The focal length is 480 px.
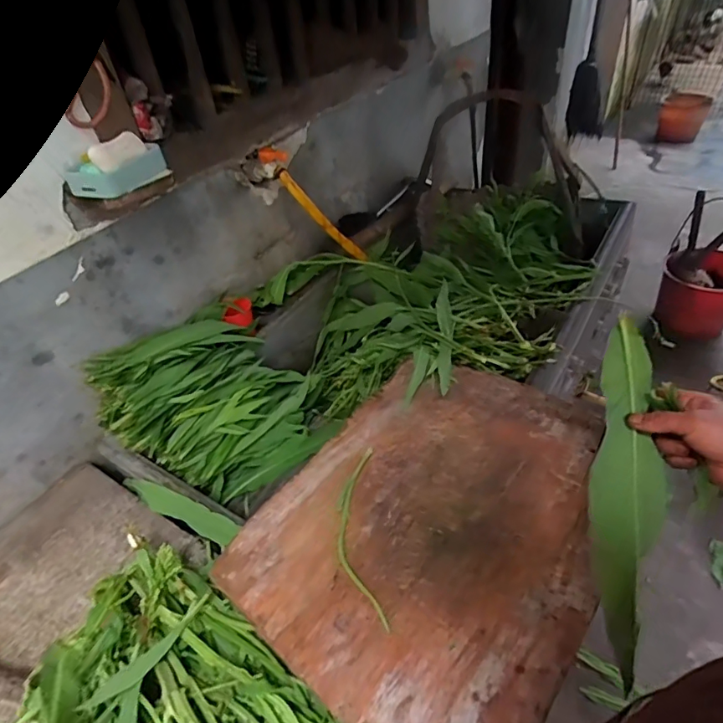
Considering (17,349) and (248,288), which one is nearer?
(17,349)

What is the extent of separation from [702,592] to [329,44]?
61.81 inches

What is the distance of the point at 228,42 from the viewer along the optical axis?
821mm

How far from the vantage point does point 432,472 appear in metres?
0.629

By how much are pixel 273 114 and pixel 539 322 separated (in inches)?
25.22

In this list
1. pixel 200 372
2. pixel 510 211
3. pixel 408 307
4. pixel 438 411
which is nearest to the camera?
pixel 438 411

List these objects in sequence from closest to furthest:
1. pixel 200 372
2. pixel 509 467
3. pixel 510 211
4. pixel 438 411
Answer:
pixel 509 467 → pixel 438 411 → pixel 200 372 → pixel 510 211

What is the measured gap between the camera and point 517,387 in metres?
0.714

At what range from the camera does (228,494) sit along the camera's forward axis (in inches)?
30.48

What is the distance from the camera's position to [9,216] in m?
0.609

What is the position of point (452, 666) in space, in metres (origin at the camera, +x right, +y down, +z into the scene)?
(0.088, 0.297, 0.467)

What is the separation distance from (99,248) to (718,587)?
5.176ft

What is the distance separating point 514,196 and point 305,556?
41.01 inches

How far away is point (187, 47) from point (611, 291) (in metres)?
0.952

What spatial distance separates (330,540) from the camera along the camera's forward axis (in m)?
0.577

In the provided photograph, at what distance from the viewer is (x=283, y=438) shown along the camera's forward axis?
31.75 inches

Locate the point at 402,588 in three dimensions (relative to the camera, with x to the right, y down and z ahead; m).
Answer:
(0.045, 0.250, 0.527)

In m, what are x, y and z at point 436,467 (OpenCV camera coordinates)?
(0.099, 0.140, 0.632)

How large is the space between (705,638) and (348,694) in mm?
1119

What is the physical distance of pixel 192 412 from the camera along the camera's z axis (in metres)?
0.748

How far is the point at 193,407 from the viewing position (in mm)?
761

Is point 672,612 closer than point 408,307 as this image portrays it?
No
